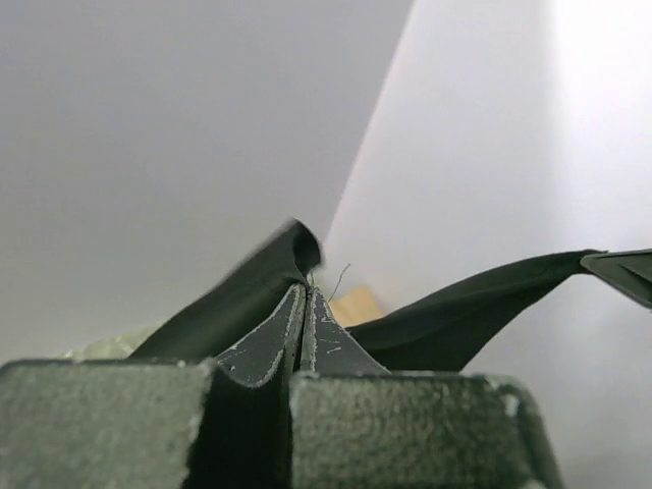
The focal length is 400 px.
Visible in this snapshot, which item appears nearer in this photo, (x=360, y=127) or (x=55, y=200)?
(x=55, y=200)

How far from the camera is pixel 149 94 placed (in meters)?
0.618

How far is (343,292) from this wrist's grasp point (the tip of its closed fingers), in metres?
1.048

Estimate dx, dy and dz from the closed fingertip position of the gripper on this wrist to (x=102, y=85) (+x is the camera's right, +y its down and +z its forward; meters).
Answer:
(-0.314, -0.251, 0.419)

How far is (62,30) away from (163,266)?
0.457m

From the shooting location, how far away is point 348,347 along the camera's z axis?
88mm

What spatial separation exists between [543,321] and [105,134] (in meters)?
0.870

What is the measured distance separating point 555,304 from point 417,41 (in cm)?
62.7

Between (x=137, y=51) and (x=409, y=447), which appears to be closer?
(x=409, y=447)

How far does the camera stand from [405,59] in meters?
0.902

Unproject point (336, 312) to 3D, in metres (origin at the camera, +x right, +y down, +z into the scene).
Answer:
(0.033, 0.176, 1.083)

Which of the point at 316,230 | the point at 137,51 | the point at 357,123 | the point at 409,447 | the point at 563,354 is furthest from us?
the point at 316,230

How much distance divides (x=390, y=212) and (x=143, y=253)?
587 millimetres

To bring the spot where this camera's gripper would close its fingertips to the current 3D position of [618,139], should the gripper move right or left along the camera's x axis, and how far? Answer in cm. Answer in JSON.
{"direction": "right", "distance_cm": 49.0}

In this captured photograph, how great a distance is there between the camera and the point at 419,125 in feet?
3.008

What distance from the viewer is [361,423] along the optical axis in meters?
0.031

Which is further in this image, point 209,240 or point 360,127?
point 360,127

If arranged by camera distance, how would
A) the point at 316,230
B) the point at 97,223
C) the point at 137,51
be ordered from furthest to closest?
the point at 316,230 → the point at 97,223 → the point at 137,51

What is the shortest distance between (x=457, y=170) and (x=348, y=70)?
323mm

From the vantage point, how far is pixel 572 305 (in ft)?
2.491

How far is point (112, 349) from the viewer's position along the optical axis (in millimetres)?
814

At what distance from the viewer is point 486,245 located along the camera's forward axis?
860 mm

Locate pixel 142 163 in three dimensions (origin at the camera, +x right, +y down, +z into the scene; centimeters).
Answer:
(-31.0, -14.2, 67.4)

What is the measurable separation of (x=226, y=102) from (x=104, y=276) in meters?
0.398

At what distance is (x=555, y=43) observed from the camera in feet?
2.249

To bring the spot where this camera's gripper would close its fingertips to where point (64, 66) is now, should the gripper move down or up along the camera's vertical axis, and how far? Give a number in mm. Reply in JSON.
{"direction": "up", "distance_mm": 259}

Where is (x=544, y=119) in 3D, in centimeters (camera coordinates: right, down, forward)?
(40.4, -23.4, 72.6)
